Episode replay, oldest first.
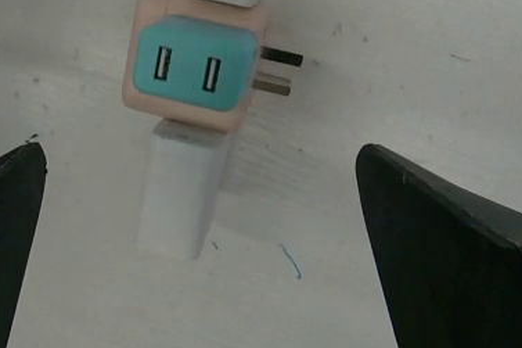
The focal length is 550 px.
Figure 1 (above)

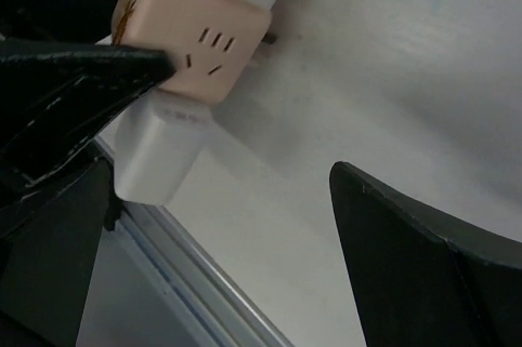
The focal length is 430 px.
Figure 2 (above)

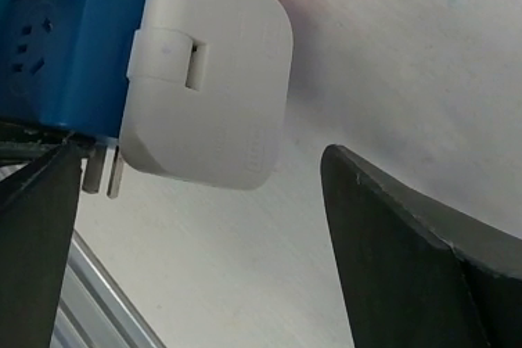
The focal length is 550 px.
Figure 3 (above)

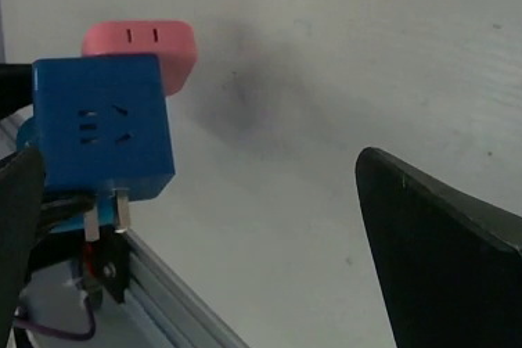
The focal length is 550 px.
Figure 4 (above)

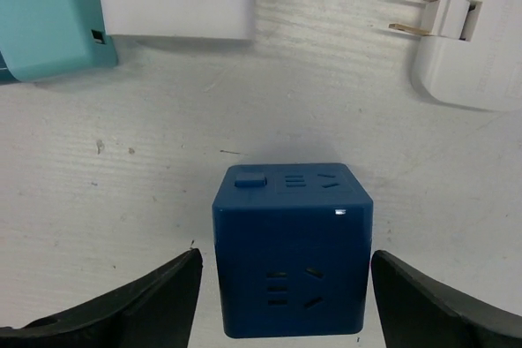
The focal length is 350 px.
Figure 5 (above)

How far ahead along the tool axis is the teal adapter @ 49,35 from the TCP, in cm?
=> ~5.0 cm.
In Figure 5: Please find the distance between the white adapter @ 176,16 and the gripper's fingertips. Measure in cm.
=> ~10.1 cm.
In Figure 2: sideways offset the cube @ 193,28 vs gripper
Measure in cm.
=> Left: 1.1 cm.
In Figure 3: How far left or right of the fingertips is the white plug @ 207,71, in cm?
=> Right: 0.2 cm.
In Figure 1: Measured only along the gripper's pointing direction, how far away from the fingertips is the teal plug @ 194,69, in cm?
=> ~4.8 cm.
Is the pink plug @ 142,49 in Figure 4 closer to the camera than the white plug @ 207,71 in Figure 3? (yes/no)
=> No.
